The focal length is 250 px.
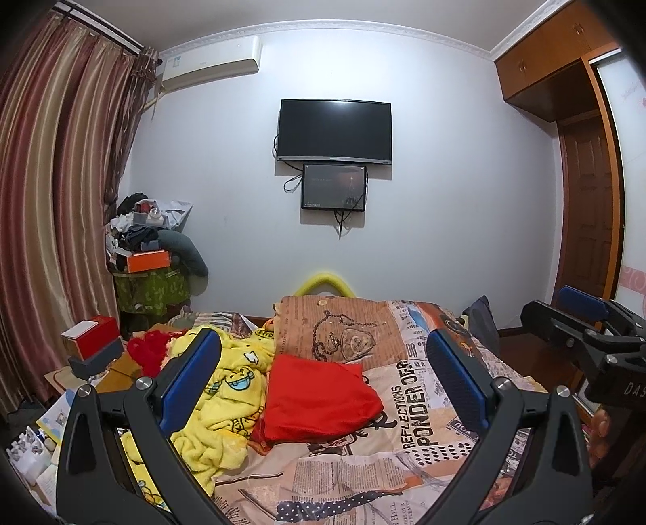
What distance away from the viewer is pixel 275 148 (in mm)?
1388

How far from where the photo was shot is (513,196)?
139.7 centimetres

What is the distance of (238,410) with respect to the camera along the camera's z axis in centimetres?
39.7

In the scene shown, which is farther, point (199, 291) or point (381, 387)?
point (199, 291)

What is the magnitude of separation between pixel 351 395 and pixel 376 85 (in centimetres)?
167.2

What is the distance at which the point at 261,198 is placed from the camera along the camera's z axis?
1451mm

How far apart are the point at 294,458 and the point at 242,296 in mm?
1327

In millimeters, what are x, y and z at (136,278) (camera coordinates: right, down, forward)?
(-1028, 91, 1083)

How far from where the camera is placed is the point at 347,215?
4.798 feet

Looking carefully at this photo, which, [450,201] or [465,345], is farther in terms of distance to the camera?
[450,201]

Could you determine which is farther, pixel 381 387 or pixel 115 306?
pixel 115 306

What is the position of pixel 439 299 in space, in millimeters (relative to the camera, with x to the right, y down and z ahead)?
(800, 257, 1552)

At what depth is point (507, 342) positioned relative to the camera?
151.1cm

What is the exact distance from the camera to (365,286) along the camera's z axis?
1.543 meters

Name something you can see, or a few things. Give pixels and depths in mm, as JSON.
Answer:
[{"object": "red garment", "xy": [318, 397], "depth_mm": 473}, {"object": "bed", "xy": [403, 463], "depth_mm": 272}, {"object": "yellow cartoon-print garment", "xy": [226, 396], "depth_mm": 417}]

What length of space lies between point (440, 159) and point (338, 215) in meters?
0.774

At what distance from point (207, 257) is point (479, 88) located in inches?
92.39

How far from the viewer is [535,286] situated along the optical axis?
153.0cm
